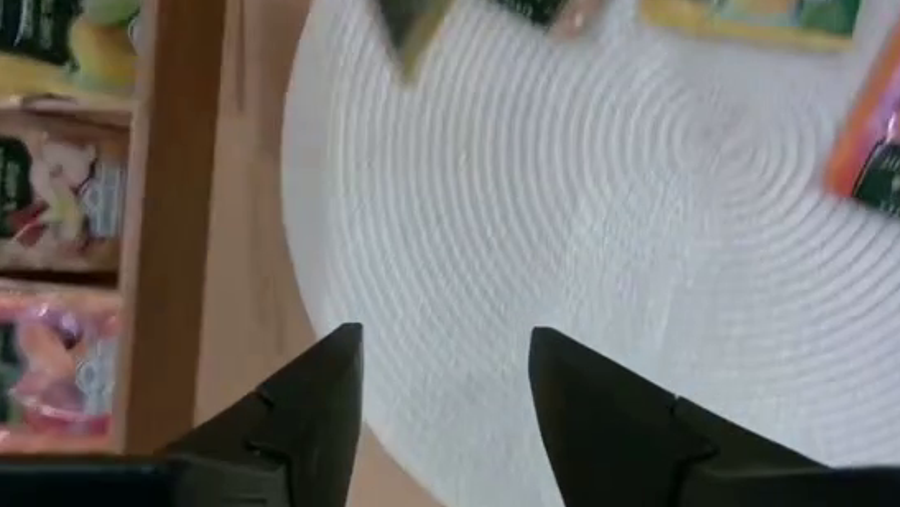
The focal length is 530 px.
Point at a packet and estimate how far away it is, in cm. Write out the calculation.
Pixel: (22, 173)
Endpoints: (17, 268), (25, 112)
Apparent span = sqrt((25 - 17)**2 + (268 - 112)**2) = 156 px
Real span ~ 6.6 cm
Depth = focal length * real span / apparent span = 530 * 6.6 / 156 = 22.4 cm
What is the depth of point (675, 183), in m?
0.209
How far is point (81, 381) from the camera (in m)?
0.225
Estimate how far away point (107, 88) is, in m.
0.225
